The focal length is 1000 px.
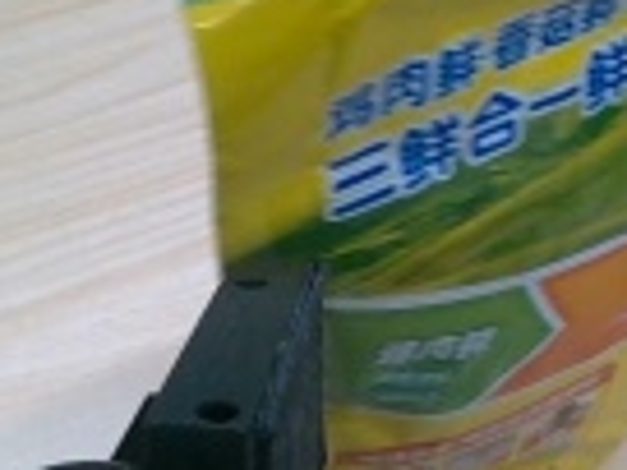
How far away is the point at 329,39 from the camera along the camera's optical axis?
9.0 cm

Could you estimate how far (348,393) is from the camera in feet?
0.437

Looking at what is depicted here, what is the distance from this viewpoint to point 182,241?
0.302 m

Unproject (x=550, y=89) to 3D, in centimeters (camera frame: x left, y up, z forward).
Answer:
(-2.7, 1.6, 11.4)

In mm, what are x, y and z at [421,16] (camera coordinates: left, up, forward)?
(-10, 20, 95)

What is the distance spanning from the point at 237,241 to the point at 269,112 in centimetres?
1.2

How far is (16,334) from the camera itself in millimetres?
281

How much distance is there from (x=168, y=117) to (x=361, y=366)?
22.0 cm

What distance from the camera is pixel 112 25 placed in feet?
1.189

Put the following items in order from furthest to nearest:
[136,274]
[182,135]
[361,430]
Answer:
[182,135] > [136,274] > [361,430]

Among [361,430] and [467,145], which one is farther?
[361,430]

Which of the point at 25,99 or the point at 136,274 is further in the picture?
the point at 25,99

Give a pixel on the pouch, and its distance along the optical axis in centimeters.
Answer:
(504, 135), 11.4 centimeters

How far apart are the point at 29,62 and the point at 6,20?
2.3 cm

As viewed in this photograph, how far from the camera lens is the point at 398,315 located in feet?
0.397

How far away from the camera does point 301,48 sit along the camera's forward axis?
0.090 m

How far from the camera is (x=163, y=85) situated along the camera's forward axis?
1.130 ft

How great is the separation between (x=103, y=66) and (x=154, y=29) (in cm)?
2.5
